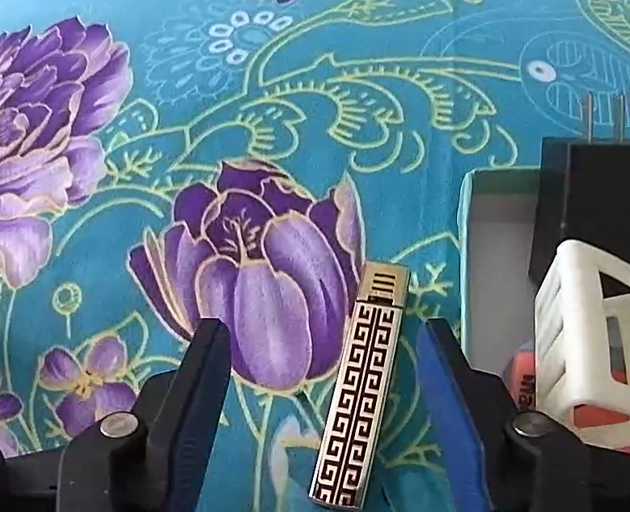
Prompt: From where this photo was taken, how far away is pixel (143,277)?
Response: About 18.5 cm

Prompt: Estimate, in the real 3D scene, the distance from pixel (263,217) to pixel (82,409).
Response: About 10.2 cm

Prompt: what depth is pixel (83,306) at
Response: About 18.0 cm

